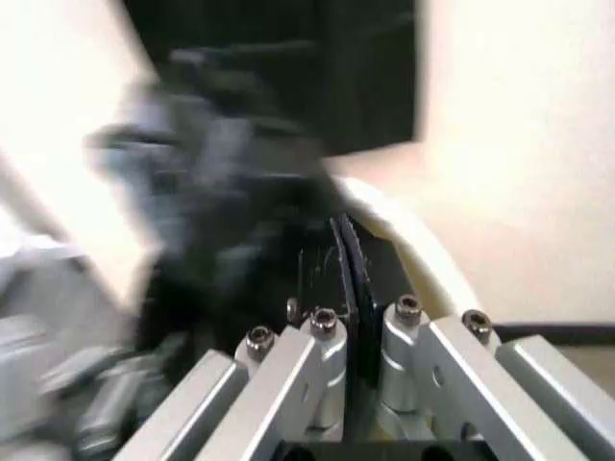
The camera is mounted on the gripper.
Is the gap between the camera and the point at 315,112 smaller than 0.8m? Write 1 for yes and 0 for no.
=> 1
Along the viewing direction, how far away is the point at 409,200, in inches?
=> I'd say 18.6in.
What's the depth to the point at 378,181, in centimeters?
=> About 46.3cm from the camera.
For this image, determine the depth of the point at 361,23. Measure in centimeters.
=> Maybe 31.9cm.
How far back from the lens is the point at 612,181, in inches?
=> Looks like 15.6in.
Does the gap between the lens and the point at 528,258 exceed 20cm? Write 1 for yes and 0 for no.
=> 1
